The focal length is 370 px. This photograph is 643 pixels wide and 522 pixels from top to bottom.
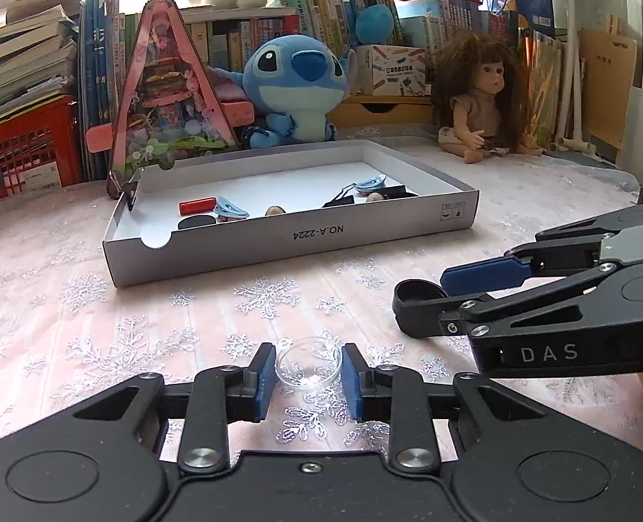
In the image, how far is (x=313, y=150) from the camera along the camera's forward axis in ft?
1.510

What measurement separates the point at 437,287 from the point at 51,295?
0.867ft

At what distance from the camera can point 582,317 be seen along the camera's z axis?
96 mm

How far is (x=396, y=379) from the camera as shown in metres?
0.097

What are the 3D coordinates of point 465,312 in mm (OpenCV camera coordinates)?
(61, 22, 146)

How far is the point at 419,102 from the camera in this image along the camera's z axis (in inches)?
24.51

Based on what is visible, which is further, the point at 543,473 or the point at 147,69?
the point at 147,69

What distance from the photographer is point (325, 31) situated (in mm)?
571

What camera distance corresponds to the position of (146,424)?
7.2 cm

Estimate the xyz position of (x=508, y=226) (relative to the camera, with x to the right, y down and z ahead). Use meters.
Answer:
(0.181, -0.033, 0.321)

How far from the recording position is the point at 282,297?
220 millimetres

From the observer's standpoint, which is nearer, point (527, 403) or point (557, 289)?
point (527, 403)

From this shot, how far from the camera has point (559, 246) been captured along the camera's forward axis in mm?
167

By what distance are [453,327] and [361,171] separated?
32.9 centimetres

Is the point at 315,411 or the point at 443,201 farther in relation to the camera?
the point at 443,201

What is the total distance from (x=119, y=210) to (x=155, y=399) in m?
0.240

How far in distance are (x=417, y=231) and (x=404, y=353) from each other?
0.448 feet
